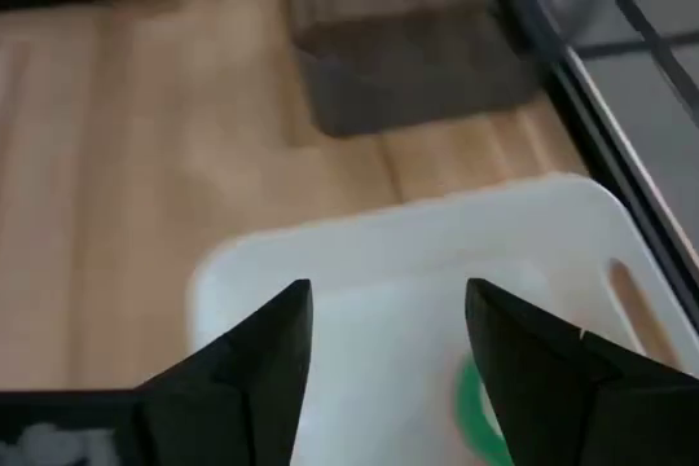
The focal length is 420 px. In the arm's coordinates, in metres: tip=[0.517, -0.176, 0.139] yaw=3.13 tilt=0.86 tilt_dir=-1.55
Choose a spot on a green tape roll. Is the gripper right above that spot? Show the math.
Green tape roll: at (473, 401)
Where the gripper would land: (387, 389)
Gap right in the picture ≈ 0.037 m
Gap up in the picture ≈ -0.012 m
Picture right, in the arm's axes = (cos(yaw), sin(yaw)) = (cos(3.13), sin(3.13)) = (-1.000, 0.012)
Picture up, in the arm's axes = (-sin(yaw), cos(yaw)) = (-0.012, -1.000)
Move = gap right × picture right + gap up × picture up = 0.037 × (-1.000, 0.012) + (-0.012) × (-0.012, -1.000) = (-0.037, 0.012) m
Target = tip + move = (0.517, -0.176) + (-0.037, 0.012) = (0.480, -0.164) m
Distance to move = √((-0.037)² + 0.012²) = 0.039 m
Lined up (within 0.02 m)? 0.039 ≥ 0.02, so no
